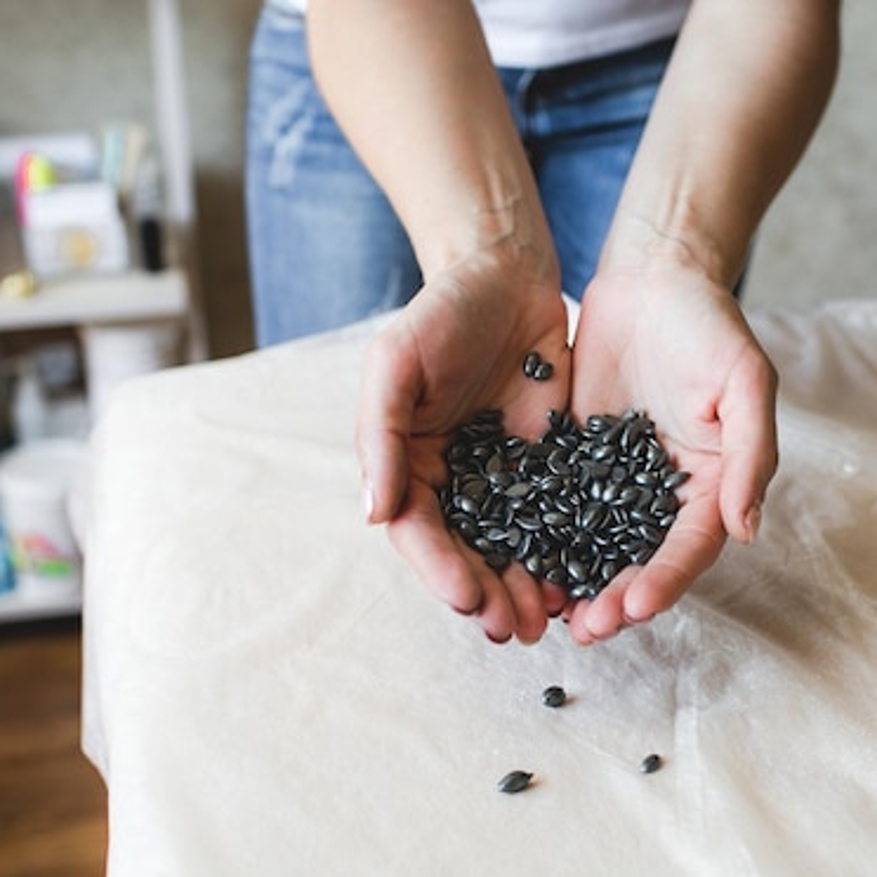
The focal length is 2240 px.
Along the camera's viewing axis, the point at (760, 5) is one hundred twenty-five centimetres out.
The white plastic container at pixel (41, 515) and the pile of black wax granule at pixel (562, 496) differ in depth, and the closer of them is the pile of black wax granule.
Looking through the camera, the point at (302, 262) is about one hundred thirty-seven centimetres away.
The distance between the camera and the point at (845, 517) comes out to one hundred ten centimetres.
The depth of the point at (871, 321) is one hundred thirty centimetres.
